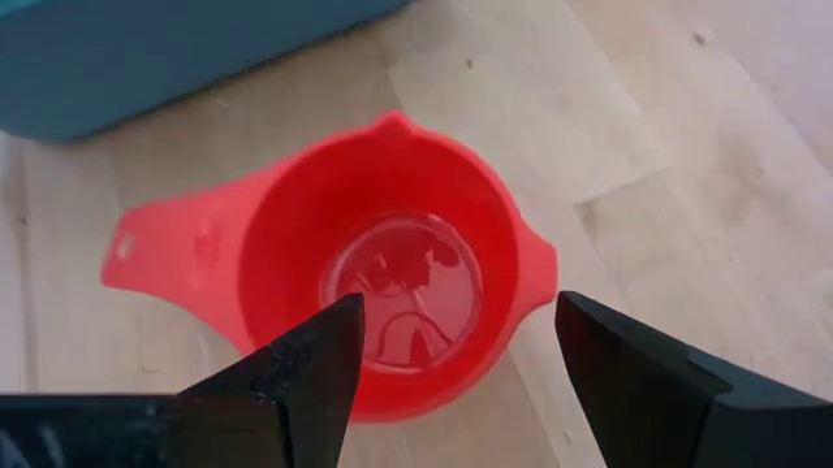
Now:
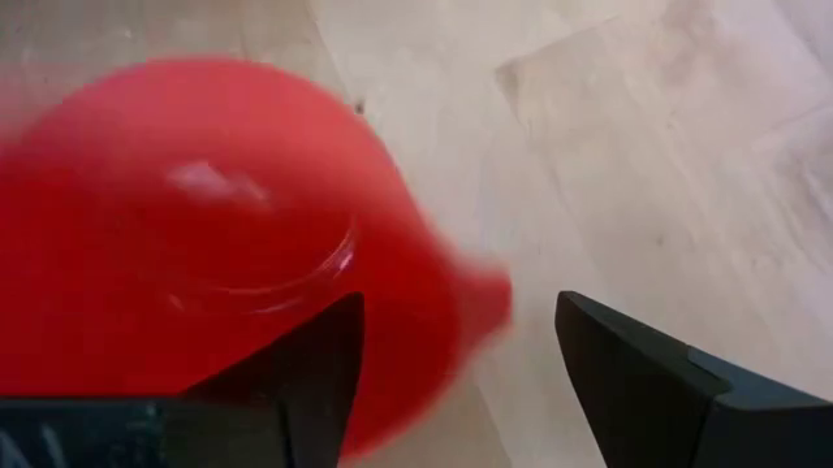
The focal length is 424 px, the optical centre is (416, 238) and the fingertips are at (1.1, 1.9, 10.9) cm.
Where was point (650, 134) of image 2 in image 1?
[712, 266]
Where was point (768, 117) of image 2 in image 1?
[820, 256]
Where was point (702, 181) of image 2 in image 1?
[761, 309]
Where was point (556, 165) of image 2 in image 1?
[631, 293]
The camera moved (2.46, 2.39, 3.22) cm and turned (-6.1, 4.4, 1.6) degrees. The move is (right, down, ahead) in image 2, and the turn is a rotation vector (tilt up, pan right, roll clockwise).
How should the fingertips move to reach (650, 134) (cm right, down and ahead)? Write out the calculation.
In image 1: (712, 266)
Lens distortion: small
Corrected for the turn = (712, 266) rotated by (6.1, -4.4, -1.6) degrees = (666, 213)
Parallax in y = 213 - 134 = 79 px
Pixels from centre = 213 - 238 = -25 px
Depth = (focal length * move down - pixels from centre * move ahead) / parallax = (424 * 2.39 - (-25) * 3.22) / 79 = (1013.36 - (-80.5)) / 79 = 1093.86 / 79 = 13.8 cm
Right of the camera = (x - centre x) * depth / focal length = (650 - 416) * 13.8 / 424 = 7.6 cm
Down from the camera = (y - centre y) * depth / focal length = (134 - 238) * 13.8 / 424 = -3.4 cm
From the fingertips = (right, down, depth) - fingertips = (7.6, -3.4, 13.8) - (1.1, 1.9, 10.9) = (6.5, -5.3, 2.9) cm
Would closing now pinch that exact spot? no
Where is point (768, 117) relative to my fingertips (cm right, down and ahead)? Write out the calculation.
In image 1: (820, 256)
Lens distortion: small
Corrected for the turn = (820, 256) rotated by (6.1, -4.4, -1.6) degrees = (763, 201)
Parallax in y = 201 - 117 = 84 px
Pixels from centre = 201 - 238 = -37 px
Depth = (focal length * move down - pixels from centre * move ahead) / parallax = (424 * 2.39 - (-37) * 3.22) / 84 = (1013.36 - (-119.14)) / 84 = 1132.5 / 84 = 13.5 cm
Right of the camera ≈ 11.4 cm
Down from the camera ≈ -3.9 cm
From the fingertips = (right, down, depth) - fingertips = (11.4, -3.9, 13.5) - (1.1, 1.9, 10.9) = (10.3, -5.8, 2.6) cm
Would closing now pinch that exact spot? no
